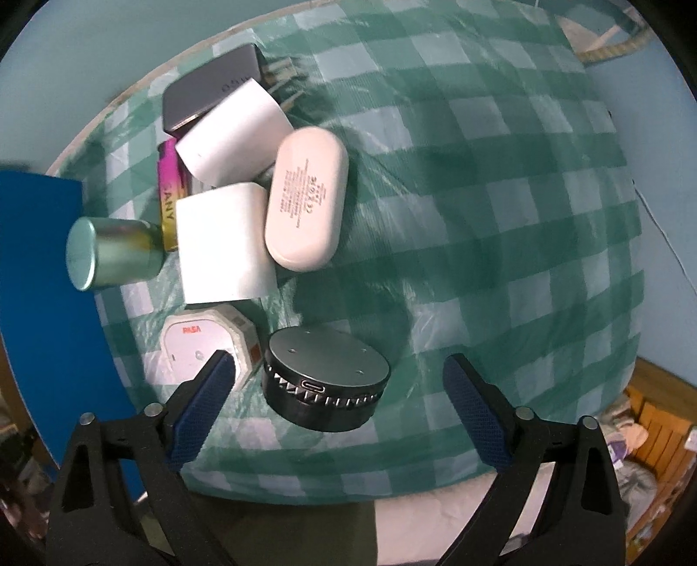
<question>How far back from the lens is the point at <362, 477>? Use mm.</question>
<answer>166 mm</answer>
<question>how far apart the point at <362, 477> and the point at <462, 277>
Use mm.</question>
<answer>163 mm</answer>
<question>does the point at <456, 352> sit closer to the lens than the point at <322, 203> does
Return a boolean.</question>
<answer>false</answer>
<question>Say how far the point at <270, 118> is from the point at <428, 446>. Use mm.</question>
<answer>225 mm</answer>
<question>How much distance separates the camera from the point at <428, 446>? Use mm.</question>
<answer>158 mm</answer>
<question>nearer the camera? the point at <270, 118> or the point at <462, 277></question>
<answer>the point at <270, 118></answer>
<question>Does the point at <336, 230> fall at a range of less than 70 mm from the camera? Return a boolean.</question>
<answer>false</answer>
